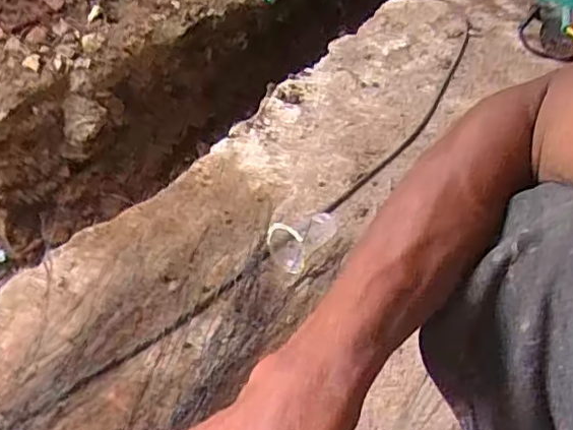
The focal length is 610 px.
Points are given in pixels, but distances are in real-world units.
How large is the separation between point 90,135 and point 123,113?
98 millimetres

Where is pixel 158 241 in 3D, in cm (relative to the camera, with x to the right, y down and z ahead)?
(-18.5, 3.9, 89.2)

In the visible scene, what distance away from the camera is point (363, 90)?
114.5 cm

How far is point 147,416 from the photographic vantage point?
27.16 inches

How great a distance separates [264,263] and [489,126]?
557 mm

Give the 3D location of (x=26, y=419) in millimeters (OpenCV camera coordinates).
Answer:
(-293, 230, 687)

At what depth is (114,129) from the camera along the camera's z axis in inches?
50.56

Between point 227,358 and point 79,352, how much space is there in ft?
0.594

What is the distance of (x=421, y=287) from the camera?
284 mm

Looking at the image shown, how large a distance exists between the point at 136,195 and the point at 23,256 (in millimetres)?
281

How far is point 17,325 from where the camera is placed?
2.564 feet

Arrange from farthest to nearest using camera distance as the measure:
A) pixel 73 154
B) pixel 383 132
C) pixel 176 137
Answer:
1. pixel 176 137
2. pixel 73 154
3. pixel 383 132

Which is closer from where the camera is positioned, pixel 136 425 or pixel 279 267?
pixel 136 425

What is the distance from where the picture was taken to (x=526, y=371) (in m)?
0.289

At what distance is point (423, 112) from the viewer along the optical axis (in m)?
1.111

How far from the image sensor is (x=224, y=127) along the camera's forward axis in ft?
5.140

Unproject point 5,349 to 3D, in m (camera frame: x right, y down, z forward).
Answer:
(-0.348, 0.166, 0.758)

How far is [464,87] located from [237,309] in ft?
2.135

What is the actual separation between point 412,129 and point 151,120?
2.007ft

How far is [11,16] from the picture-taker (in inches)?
48.73

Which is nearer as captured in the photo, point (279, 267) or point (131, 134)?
point (279, 267)

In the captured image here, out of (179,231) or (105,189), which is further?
(105,189)

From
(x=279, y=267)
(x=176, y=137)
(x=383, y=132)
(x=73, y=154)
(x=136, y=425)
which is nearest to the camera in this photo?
(x=136, y=425)
